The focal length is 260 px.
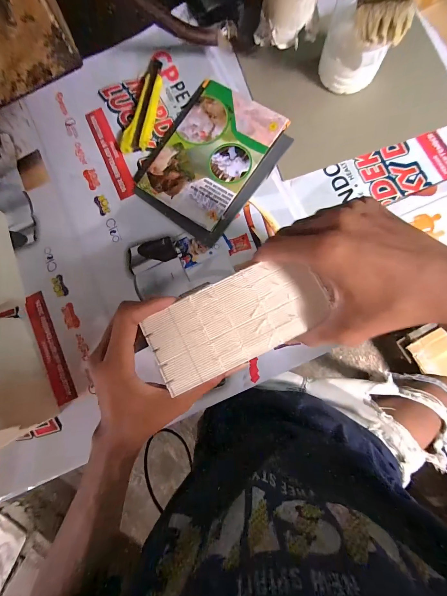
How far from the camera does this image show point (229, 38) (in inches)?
15.42

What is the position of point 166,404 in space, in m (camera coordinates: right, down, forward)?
(-0.050, 0.092, 0.225)

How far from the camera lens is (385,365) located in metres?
1.08

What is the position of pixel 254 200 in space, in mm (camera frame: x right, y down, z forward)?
(48, -148, 394)

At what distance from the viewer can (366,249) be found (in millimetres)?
163

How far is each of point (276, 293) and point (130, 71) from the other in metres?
0.49

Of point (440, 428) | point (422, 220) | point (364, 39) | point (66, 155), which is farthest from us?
point (440, 428)

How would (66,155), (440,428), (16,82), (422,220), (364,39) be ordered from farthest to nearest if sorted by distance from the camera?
(440,428) → (66,155) → (422,220) → (364,39) → (16,82)

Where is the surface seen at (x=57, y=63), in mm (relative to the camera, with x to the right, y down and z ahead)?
(-147, -208, 230)

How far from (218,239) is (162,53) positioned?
343 millimetres

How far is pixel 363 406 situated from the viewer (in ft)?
1.64

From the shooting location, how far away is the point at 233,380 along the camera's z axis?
366mm

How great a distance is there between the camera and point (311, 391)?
20.40 inches

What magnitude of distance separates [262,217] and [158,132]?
228mm

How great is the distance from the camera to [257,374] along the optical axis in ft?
1.18

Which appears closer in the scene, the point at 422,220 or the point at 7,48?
the point at 7,48

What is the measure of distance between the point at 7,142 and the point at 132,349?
47.9 cm

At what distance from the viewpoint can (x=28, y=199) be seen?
0.43 metres

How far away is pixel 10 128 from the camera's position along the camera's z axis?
17.12 inches

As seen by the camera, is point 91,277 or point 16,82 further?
point 91,277

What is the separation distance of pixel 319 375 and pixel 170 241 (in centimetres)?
94.6

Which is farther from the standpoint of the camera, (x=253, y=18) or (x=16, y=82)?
(x=253, y=18)

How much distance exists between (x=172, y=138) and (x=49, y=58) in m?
0.21
